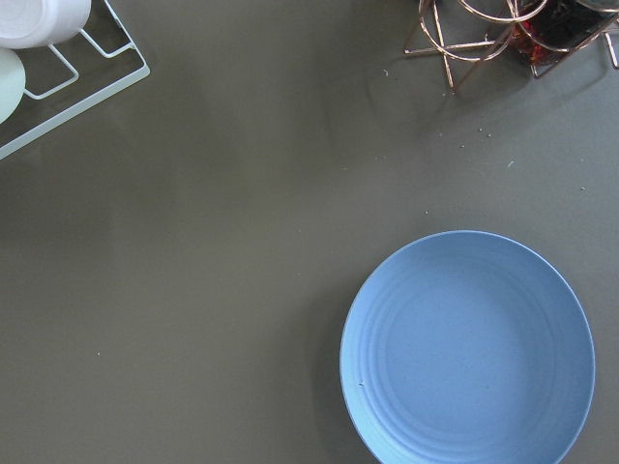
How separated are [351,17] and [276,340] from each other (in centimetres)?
31.9

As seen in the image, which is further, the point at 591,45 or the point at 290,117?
the point at 591,45

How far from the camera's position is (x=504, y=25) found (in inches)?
17.96

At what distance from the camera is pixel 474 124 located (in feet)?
1.446

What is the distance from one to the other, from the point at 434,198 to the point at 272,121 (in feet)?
0.560

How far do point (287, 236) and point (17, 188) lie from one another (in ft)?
0.796

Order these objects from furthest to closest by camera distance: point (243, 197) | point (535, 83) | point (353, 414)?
1. point (535, 83)
2. point (243, 197)
3. point (353, 414)

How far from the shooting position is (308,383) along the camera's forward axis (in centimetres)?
39.8

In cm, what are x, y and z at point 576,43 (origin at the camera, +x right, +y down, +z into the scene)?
(23.5, -16.9, 39.3)

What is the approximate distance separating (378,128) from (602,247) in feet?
0.808

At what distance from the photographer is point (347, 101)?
43.2 centimetres

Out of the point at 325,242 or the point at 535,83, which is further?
the point at 535,83

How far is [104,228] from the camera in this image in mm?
399

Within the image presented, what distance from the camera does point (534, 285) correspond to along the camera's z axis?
40.9 cm

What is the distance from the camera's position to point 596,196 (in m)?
0.442

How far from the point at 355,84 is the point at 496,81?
0.143 m

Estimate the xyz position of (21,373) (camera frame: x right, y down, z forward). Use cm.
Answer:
(-24.3, 11.7, 37.8)

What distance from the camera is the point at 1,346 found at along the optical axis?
0.379 metres

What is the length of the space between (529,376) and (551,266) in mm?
106

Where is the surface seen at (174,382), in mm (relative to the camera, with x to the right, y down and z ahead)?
(-117, 127, 388)

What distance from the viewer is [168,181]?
409mm

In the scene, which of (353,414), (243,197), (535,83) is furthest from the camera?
(535,83)
